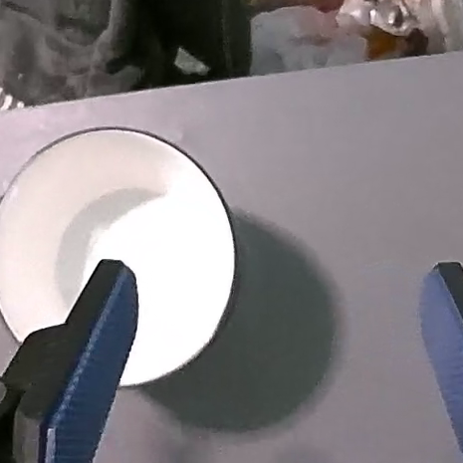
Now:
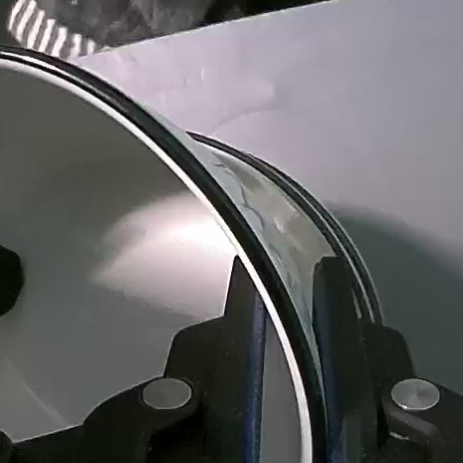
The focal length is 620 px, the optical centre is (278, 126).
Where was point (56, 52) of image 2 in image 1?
[2, 113]
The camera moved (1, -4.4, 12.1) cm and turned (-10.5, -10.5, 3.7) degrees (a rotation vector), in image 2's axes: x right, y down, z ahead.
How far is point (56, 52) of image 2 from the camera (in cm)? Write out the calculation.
In image 1: (2, 113)
Lens distortion: too large to triangulate
Depth by eye ≈ 46.7 cm
